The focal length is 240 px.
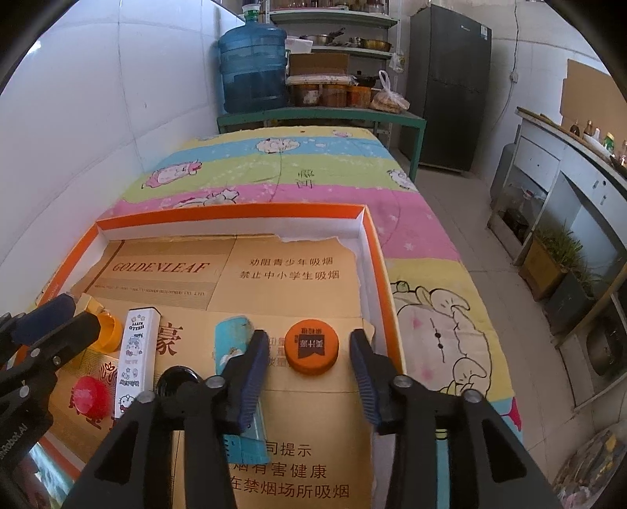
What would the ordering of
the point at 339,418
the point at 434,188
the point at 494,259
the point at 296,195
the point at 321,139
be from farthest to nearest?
the point at 434,188 > the point at 494,259 > the point at 321,139 > the point at 296,195 > the point at 339,418

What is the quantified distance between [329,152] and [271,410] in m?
0.390

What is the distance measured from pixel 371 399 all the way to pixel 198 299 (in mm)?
133

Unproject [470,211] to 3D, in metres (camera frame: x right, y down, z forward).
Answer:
(1.021, -0.399, 1.255)

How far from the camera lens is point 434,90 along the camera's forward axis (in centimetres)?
120.2

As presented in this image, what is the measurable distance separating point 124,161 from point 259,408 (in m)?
0.498

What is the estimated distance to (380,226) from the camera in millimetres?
225

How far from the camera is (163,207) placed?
260 millimetres

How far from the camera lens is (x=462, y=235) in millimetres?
1078

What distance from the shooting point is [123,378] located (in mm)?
101

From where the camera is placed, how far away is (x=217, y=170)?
1.098ft

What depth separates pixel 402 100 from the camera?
2.387 ft

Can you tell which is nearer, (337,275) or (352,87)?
(337,275)

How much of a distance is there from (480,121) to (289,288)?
2.207m

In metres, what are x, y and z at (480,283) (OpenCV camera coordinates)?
(0.727, 0.042, 0.849)

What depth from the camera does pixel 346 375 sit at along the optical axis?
0.124 meters

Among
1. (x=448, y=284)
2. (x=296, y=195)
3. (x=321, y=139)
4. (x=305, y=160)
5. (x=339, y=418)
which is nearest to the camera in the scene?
(x=339, y=418)

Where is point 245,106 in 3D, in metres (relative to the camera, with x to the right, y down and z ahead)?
(-0.255, -0.645, 0.740)

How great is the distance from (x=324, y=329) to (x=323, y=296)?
0.120 ft

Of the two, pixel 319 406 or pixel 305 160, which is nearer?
pixel 319 406

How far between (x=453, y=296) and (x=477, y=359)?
0.181 ft

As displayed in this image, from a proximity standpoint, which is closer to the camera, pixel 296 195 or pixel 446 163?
pixel 296 195

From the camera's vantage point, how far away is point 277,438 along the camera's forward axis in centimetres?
10.0
